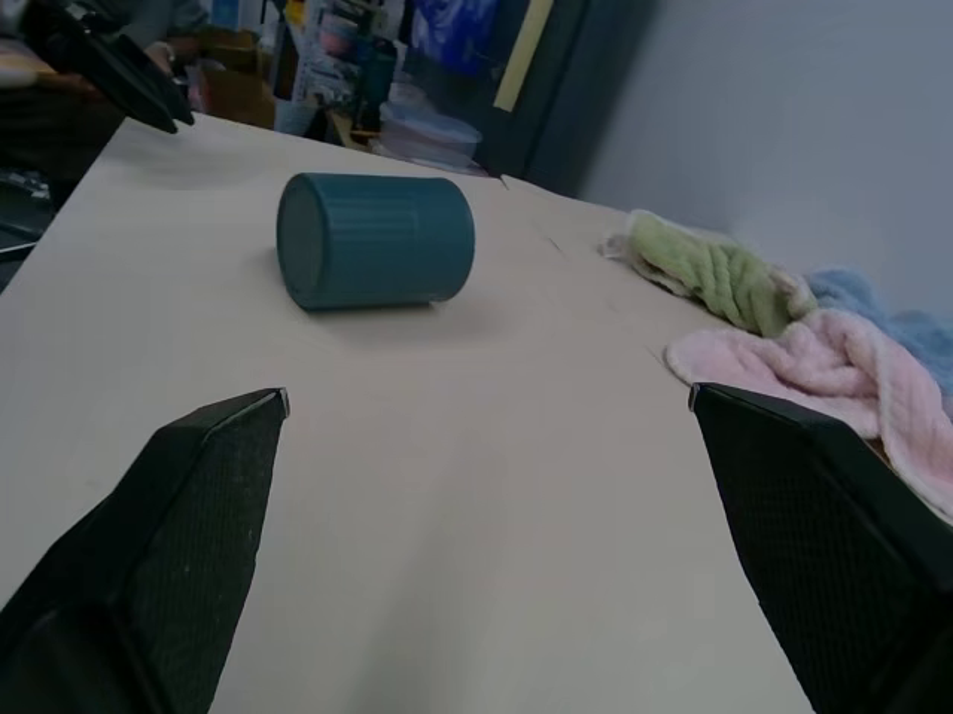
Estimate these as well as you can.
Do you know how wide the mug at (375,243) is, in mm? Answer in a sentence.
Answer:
In reality, the mug at (375,243) is 75 mm wide.
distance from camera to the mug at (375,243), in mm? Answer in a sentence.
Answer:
From where the picture was taken, the mug at (375,243) is about 318 mm away.
